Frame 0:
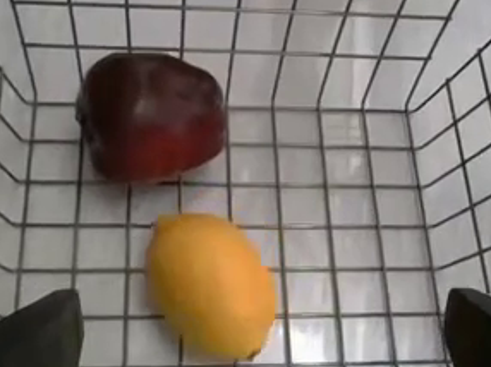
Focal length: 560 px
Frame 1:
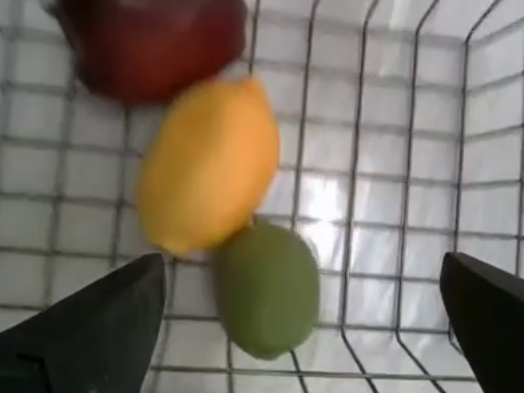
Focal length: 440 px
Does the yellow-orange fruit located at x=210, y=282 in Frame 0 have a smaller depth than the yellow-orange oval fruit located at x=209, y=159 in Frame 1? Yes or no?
no
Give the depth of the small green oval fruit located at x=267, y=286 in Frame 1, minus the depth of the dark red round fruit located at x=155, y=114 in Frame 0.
-95 millimetres
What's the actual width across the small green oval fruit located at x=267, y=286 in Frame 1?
approx. 44 millimetres
